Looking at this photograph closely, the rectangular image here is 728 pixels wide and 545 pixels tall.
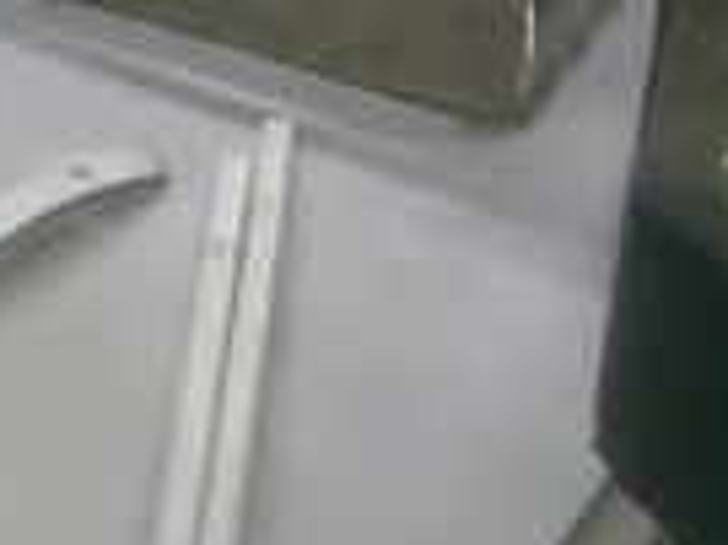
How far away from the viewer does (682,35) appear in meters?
0.227

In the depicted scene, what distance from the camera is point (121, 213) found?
0.857 feet

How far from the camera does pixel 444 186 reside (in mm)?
266

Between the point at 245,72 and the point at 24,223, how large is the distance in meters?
0.079

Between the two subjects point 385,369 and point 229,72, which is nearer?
point 385,369

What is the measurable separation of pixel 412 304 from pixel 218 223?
0.047 m

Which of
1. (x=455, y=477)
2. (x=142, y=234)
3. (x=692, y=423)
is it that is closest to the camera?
(x=692, y=423)

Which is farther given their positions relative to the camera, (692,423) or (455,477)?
(455,477)

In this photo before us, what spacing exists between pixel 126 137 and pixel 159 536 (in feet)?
0.364

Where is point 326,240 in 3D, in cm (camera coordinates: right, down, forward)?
(-0.9, -0.7, 25.5)

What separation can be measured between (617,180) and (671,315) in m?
0.176

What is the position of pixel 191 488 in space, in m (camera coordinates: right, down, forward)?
(-0.031, 0.038, 0.211)

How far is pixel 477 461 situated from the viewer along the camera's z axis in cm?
21.6

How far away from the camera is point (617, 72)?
292 millimetres

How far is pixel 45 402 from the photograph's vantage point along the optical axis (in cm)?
22.4

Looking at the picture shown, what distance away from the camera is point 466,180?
26.7 centimetres

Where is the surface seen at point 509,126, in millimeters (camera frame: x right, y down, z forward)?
(32, -34, 279)

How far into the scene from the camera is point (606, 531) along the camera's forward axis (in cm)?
20.1

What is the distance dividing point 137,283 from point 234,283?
0.021 meters

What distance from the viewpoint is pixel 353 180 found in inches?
10.55

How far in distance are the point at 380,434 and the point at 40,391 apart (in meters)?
0.066

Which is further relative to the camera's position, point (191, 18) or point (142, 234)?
point (191, 18)

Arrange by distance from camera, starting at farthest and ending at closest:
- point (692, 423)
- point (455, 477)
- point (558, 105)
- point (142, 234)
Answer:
1. point (558, 105)
2. point (142, 234)
3. point (455, 477)
4. point (692, 423)
